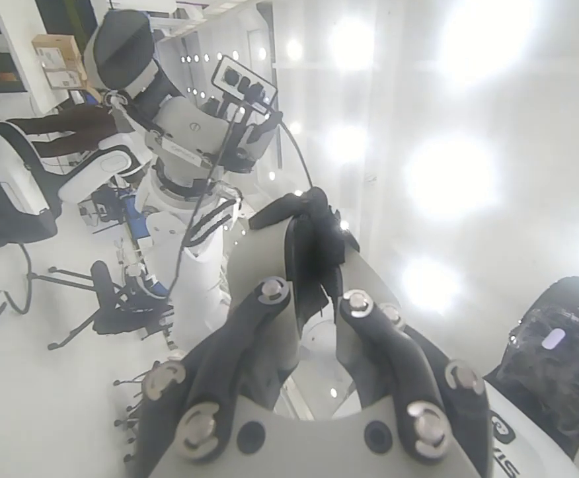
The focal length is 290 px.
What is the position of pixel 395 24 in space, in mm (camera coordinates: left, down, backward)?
(-1321, -2649, -3385)

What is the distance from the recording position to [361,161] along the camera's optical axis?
444.0 cm

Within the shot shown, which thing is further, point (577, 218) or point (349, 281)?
point (577, 218)

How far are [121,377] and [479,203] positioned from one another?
4529 mm

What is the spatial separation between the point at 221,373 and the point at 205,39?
8.324 meters

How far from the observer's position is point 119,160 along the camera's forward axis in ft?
7.041

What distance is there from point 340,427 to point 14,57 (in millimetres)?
1960

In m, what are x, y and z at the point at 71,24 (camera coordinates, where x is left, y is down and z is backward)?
(1.647, -1.655, -2.409)

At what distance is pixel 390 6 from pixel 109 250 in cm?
484.3

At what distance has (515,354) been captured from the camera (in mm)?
414

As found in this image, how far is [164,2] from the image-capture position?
18.371 ft

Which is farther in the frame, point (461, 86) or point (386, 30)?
point (386, 30)

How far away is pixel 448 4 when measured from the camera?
284.1cm

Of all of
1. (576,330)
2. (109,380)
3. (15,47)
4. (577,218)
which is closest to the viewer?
(576,330)

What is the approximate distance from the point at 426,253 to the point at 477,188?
3.763ft

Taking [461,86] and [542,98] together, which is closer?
[542,98]

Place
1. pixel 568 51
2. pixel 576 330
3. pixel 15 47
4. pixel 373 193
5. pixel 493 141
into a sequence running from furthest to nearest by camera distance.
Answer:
pixel 373 193
pixel 493 141
pixel 568 51
pixel 15 47
pixel 576 330

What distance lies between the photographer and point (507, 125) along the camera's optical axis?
2701 mm

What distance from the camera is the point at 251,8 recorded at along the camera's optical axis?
573.7 cm

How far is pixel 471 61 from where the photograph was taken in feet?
9.165

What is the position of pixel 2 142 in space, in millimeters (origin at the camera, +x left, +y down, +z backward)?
(1586, -550, -1835)

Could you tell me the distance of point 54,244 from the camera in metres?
2.943

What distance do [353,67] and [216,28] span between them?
421.1 cm
